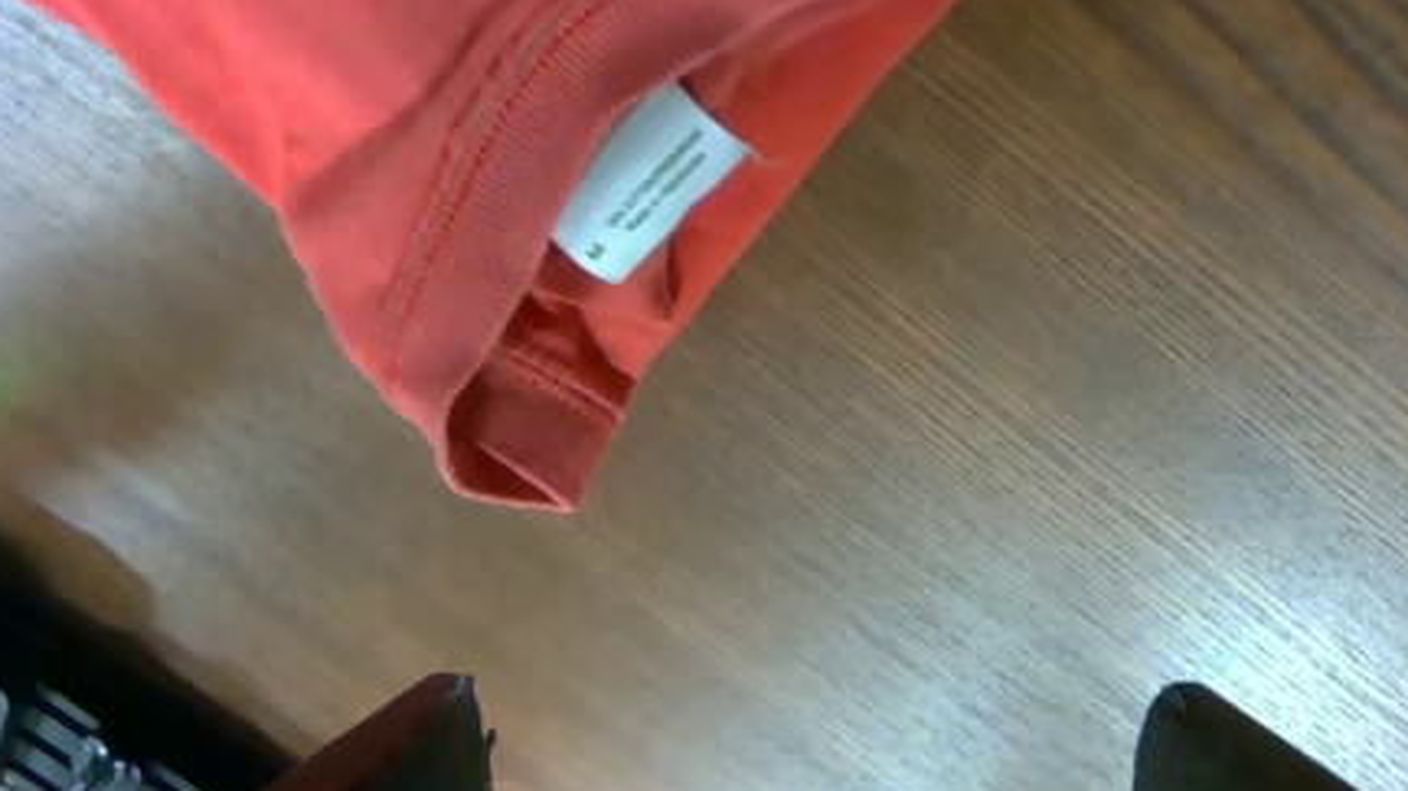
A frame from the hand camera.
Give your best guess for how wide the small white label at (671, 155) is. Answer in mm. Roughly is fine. Approximately 17 mm.
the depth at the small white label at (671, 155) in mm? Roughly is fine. Close to 165 mm.
